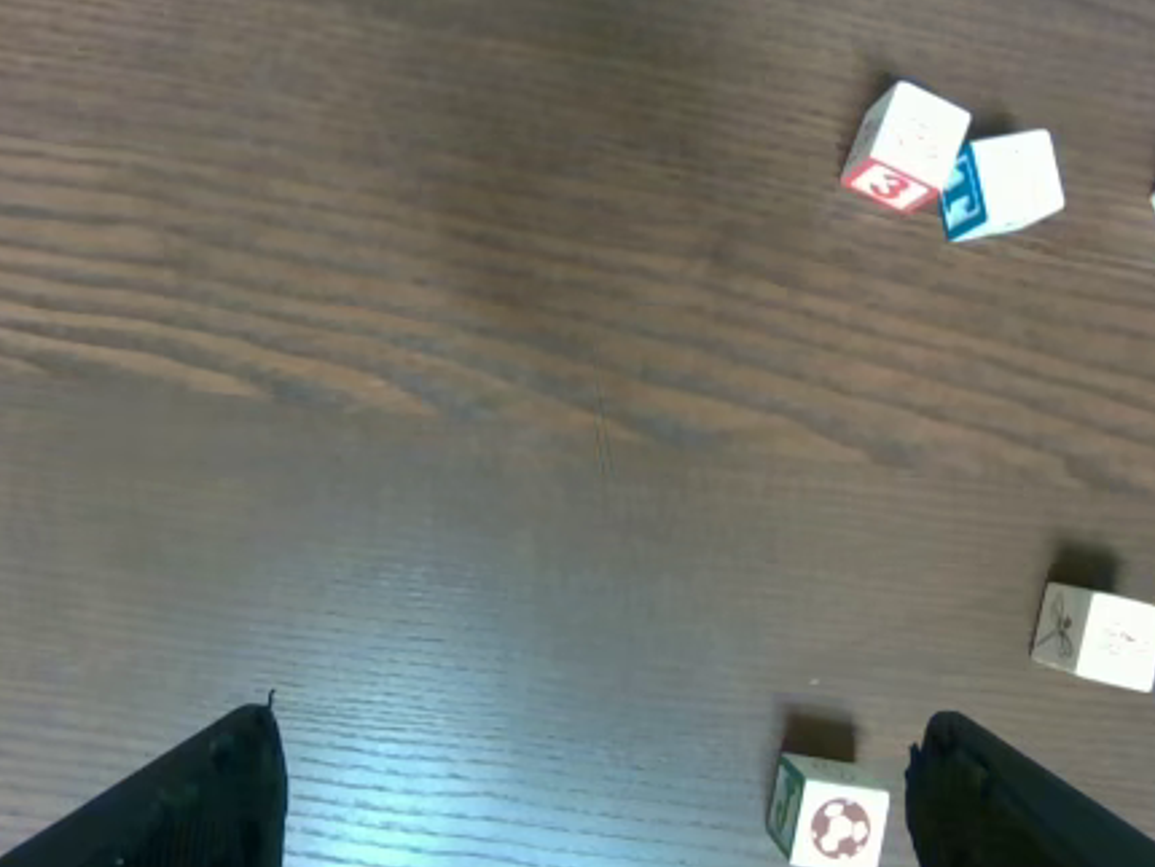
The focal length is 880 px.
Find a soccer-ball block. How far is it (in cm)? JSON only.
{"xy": [828, 798], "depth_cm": 28.9}
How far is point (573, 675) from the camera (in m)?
0.313
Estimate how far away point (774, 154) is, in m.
0.328
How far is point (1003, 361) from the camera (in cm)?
33.6
